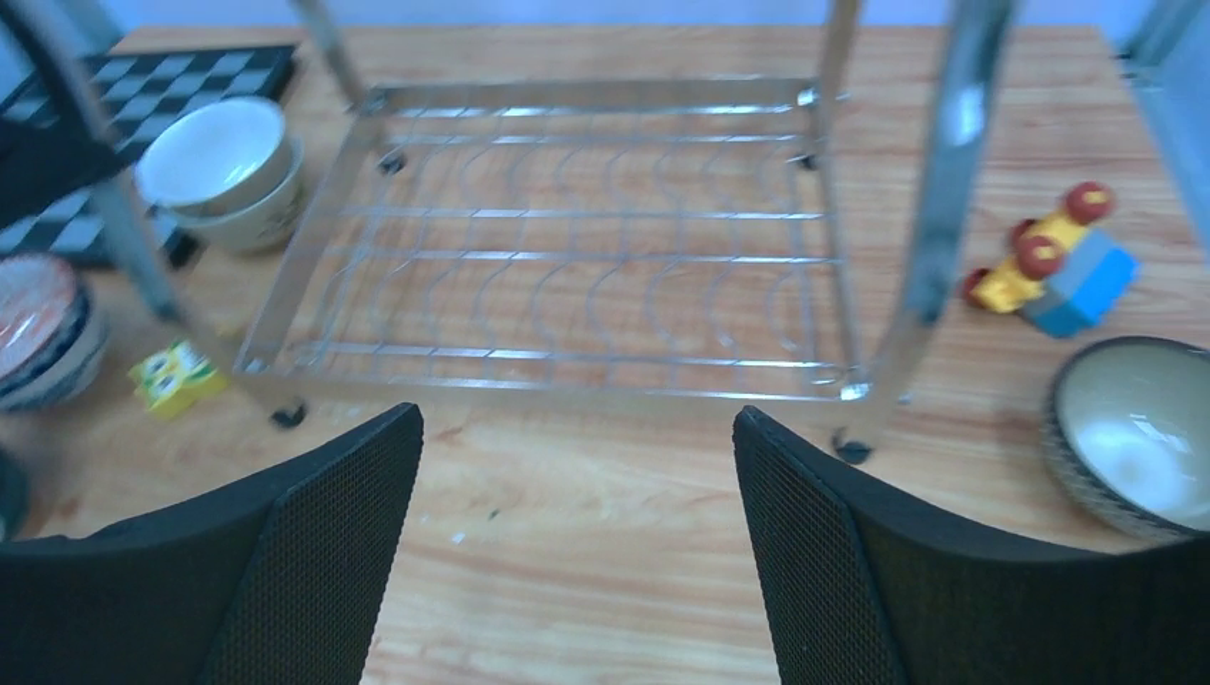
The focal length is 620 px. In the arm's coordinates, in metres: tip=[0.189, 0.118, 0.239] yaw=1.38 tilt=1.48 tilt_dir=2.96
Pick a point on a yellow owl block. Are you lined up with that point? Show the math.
Yellow owl block: pixel (179, 378)
Where the gripper would land, going straight down: (640, 614)
Gap right in the image ~ -0.324 m
Gap up in the image ~ 0.157 m
Image right, in the arm's axes = (cos(yaw), sin(yaw)) = (cos(1.38), sin(1.38)) = (0.190, 0.982)
Image up, in the arm's axes = (-sin(yaw), cos(yaw)) = (-0.982, 0.190)
Move = gap right * image right + gap up * image up = -0.324 * (0.190, 0.982) + 0.157 * (-0.982, 0.190) = (-0.216, -0.288) m
Target = tip + move = (0.189, 0.118) + (-0.216, -0.288) = (-0.027, -0.170) m
Distance to move = sqrt((-0.216)**2 + (-0.288)**2) = 0.360 m
Lined up (within 0.02 m)? 0.360 >= 0.02, so no
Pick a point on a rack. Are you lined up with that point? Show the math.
Rack: pixel (568, 239)
Where the gripper would land, going straight down: (640, 614)
Gap right in the image ~ -0.048 m
Gap up in the image ~ 0.285 m
Image right, in the arm's axes = (cos(yaw), sin(yaw)) = (cos(1.38), sin(1.38)) = (0.190, 0.982)
Image up, in the arm's axes = (-sin(yaw), cos(yaw)) = (-0.982, 0.190)
Move = gap right * image right + gap up * image up = -0.048 * (0.190, 0.982) + 0.285 * (-0.982, 0.190) = (-0.289, 0.007) m
Target = tip + move = (0.189, 0.118) + (-0.289, 0.007) = (-0.100, 0.125) m
Distance to move = sqrt((-0.289)**2 + 0.007**2) = 0.289 m
Lined up (within 0.02 m)? 0.289 >= 0.02, so no
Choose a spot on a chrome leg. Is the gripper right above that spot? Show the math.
Chrome leg: pixel (963, 99)
Where the gripper would land, going straight down: (640, 614)
Gap right in the image ~ 0.137 m
Gap up in the image ~ 0.128 m
Image right, in the arm's axes = (cos(yaw), sin(yaw)) = (cos(1.38), sin(1.38)) = (0.190, 0.982)
Image up, in the arm's axes = (-sin(yaw), cos(yaw)) = (-0.982, 0.190)
Move = gap right * image right + gap up * image up = 0.137 * (0.190, 0.982) + 0.128 * (-0.982, 0.190) = (-0.100, 0.159) m
Target = tip + move = (0.189, 0.118) + (-0.100, 0.159) = (0.089, 0.277) m
Distance to move = sqrt((-0.100)**2 + 0.159**2) = 0.188 m
Lined up (within 0.02 m)? 0.188 >= 0.02, so no
